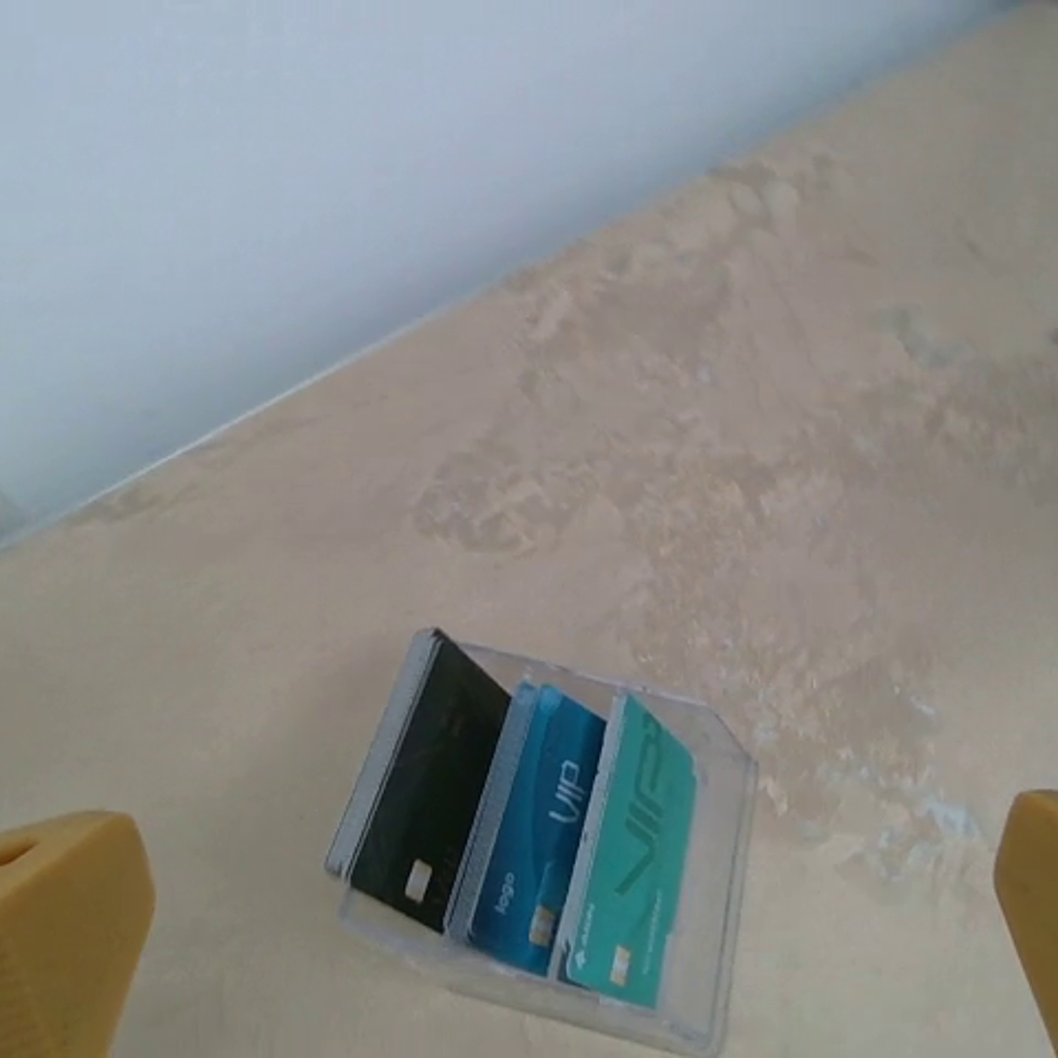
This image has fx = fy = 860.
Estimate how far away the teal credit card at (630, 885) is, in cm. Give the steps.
True span: about 9.1 cm
Edges: (608, 996), (662, 726)
Span in pixels = sqrt((662 - 608)^2 + (996 - 726)^2) = 275 px
Distance = focal length * true span / span in pixels = 860 * 9.1 / 275 = 28.5 cm
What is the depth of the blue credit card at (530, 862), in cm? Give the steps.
True span: about 8.7 cm
Edges: (504, 962), (573, 703)
Span in pixels = sqrt((573 - 504)^2 + (962 - 703)^2) = 268 px
Distance = focal length * true span / span in pixels = 860 * 8.7 / 268 = 27.9 cm
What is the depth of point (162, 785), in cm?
36.9
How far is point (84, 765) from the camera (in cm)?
38.1
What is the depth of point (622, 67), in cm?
58.4
